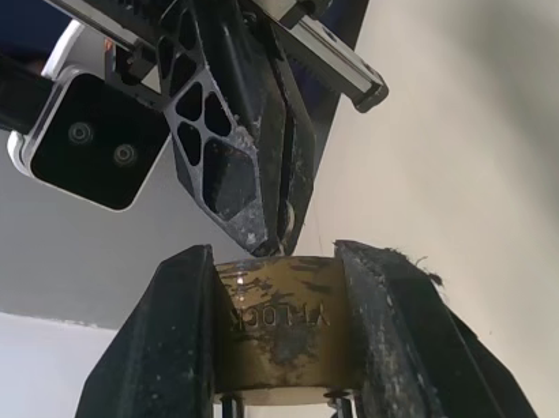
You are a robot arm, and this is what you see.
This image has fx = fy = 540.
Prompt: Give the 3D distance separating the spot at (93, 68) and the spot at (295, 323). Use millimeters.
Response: Approx. 117 millimeters.

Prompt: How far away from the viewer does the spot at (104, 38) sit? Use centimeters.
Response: Approx. 15.5 centimeters.

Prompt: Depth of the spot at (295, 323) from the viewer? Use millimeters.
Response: Approx. 87 millimeters.

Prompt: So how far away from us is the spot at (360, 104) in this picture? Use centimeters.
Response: Approx. 17.9 centimeters.

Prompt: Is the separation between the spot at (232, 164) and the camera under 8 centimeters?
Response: No.

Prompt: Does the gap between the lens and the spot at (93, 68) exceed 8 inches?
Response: No.

